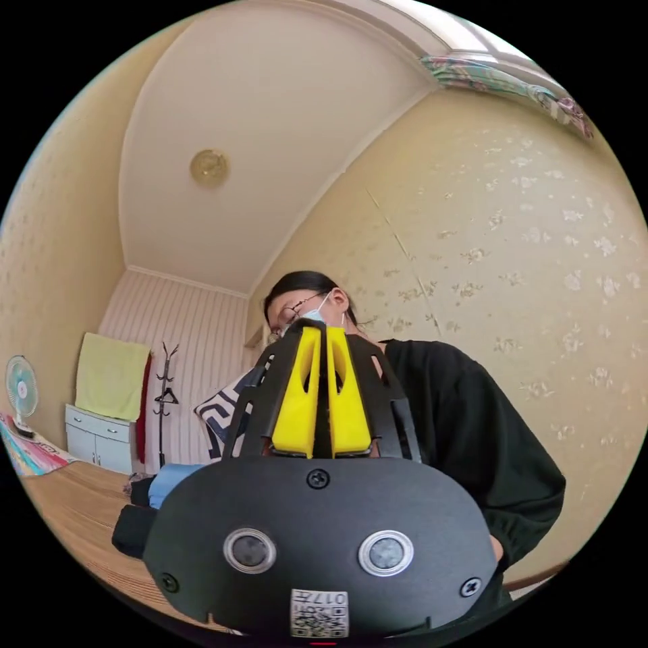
camera to the spot at pixel (156, 370) distance pls 176 centimeters.
How far does the spot at pixel (179, 421) lie from the point of view of this shot? 172 centimeters.
The spot at pixel (179, 421) from the spot at pixel (156, 370), distance? 68 centimeters.
